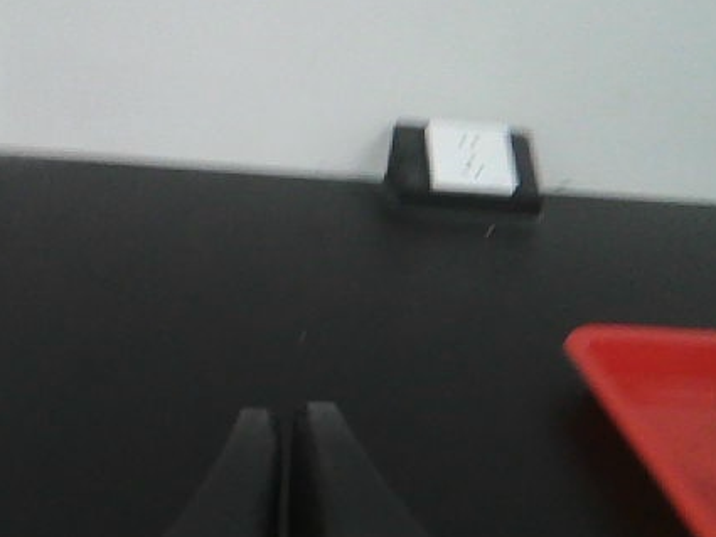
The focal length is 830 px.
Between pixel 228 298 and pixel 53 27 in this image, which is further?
pixel 53 27

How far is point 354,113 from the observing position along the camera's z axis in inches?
35.43

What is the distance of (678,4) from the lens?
894mm

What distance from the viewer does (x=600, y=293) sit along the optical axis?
73.7 centimetres

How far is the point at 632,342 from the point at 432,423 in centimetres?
16.6

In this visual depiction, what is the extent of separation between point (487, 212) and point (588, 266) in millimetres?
123

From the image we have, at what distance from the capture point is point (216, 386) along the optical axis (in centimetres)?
53.2

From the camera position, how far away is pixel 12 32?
0.81 m

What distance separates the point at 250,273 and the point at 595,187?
475 mm

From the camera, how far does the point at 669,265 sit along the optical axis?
0.81m

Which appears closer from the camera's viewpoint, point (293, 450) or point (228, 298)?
point (293, 450)

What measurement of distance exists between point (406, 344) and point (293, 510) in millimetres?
497

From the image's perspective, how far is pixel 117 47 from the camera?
833 mm

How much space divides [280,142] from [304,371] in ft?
1.32

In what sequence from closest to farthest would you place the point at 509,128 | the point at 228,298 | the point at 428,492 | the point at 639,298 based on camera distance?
the point at 428,492 < the point at 228,298 < the point at 639,298 < the point at 509,128

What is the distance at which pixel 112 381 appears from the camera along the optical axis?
1.710ft

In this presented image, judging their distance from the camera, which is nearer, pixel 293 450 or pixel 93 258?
pixel 293 450

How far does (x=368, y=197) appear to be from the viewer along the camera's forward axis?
34.59 inches

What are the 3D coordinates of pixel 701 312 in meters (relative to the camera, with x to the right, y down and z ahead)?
(0.287, 0.037, 0.731)

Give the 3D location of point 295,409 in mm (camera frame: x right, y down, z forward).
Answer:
(-39, 89, 521)

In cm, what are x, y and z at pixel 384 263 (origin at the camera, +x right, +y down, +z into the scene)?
(2.4, -0.4, 73.4)

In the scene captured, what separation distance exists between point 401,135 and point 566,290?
0.26m

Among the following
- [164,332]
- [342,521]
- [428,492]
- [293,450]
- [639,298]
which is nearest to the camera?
[342,521]
